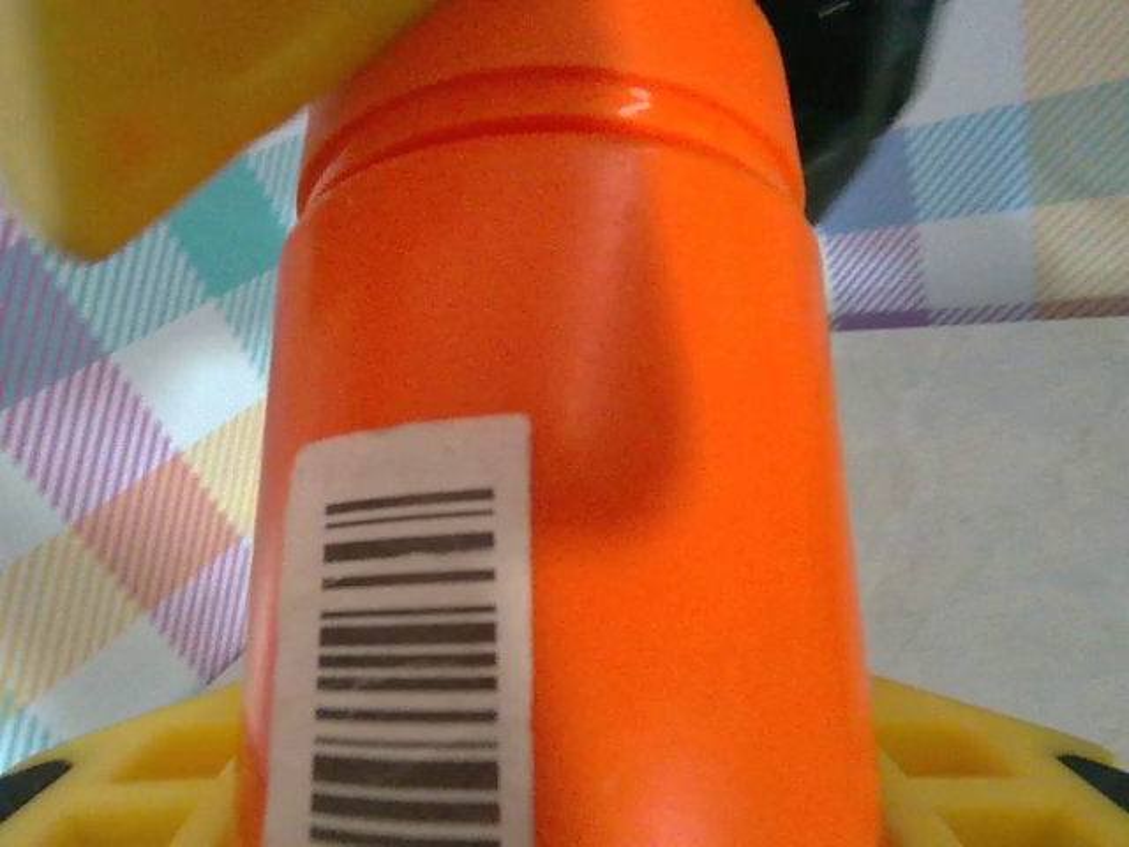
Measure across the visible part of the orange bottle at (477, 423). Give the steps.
Physical size ≈ 4.9 cm
Opposite edges: (267, 423), (833, 423)
Apparent size = 833 - 267 = 566 px
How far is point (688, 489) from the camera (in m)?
0.05
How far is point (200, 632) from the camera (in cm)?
54.8
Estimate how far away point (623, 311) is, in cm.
5.1
